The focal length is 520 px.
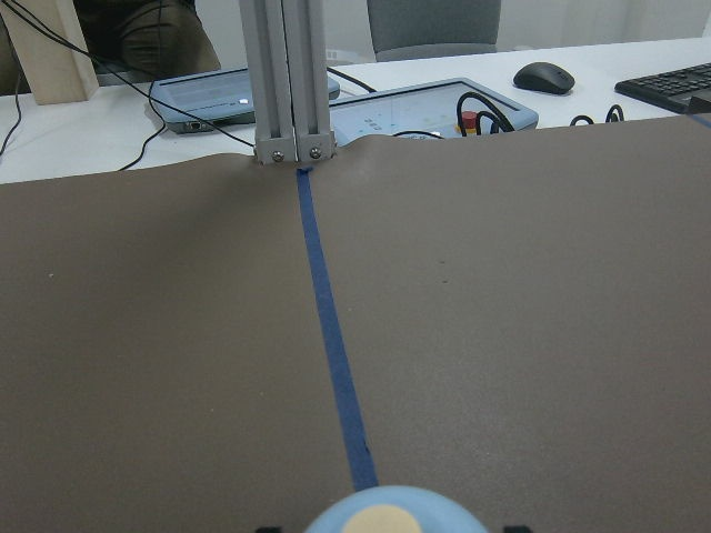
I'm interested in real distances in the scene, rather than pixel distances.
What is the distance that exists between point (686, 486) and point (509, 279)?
136mm

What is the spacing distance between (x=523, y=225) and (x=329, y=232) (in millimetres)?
131

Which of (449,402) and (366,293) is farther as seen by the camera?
(366,293)

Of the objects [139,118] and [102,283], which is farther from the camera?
[139,118]

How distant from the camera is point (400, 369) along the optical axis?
0.249 m

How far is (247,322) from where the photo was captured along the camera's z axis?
0.281m

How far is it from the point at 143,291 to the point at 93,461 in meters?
0.112

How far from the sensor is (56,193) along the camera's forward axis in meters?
0.416

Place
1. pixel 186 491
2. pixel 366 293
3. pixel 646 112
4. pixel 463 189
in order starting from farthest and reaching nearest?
pixel 646 112 → pixel 463 189 → pixel 366 293 → pixel 186 491

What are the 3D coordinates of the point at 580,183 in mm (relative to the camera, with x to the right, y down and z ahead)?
(171, -65, 392)

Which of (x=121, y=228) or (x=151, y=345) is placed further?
(x=121, y=228)

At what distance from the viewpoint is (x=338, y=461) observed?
0.212 meters

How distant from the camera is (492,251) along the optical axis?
32.4 cm

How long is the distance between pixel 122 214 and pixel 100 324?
0.123 metres

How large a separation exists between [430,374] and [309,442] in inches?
2.58

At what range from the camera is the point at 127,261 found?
1.089ft

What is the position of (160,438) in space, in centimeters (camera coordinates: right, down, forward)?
(-8.5, 7.4, 22.6)

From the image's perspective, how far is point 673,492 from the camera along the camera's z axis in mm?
193

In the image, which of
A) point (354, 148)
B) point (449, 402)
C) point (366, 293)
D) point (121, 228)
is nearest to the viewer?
point (449, 402)

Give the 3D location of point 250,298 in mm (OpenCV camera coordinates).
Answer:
(-60, 17, 297)

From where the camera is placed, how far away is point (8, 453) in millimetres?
221

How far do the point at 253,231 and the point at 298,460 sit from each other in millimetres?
184

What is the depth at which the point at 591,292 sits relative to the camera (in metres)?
0.289
